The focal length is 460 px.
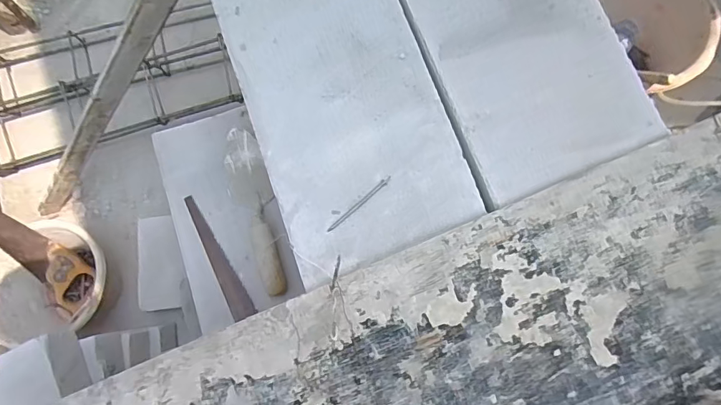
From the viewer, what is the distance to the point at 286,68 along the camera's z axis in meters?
0.495

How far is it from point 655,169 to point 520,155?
0.417ft

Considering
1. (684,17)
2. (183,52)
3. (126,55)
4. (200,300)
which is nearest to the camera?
(126,55)

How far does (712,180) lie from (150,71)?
3.522 feet

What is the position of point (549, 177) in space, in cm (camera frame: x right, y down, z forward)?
(19.2, -2.6, 46.7)

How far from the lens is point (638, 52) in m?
1.098

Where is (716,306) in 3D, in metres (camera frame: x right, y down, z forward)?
(0.327, 0.095, 0.423)

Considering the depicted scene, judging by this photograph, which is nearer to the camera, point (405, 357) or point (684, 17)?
point (405, 357)

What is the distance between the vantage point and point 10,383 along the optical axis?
72.5cm

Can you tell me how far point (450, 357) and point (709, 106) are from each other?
908 millimetres

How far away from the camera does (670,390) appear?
1.348ft

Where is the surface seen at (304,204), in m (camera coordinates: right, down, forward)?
(-0.057, 0.002, 0.468)

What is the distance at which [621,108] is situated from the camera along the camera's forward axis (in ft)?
1.578

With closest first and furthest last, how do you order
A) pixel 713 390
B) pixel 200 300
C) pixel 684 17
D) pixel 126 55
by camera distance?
1. pixel 713 390
2. pixel 126 55
3. pixel 200 300
4. pixel 684 17

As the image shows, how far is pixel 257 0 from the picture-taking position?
512 millimetres

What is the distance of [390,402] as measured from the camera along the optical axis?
414 mm

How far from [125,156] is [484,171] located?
0.904 m

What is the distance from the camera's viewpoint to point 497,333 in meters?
0.423

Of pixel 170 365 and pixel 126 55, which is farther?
pixel 126 55

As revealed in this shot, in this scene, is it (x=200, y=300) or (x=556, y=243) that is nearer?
(x=556, y=243)

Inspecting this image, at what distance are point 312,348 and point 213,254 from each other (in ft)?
1.276

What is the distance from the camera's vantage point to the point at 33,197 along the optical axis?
108.6 cm

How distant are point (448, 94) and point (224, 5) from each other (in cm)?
26.8
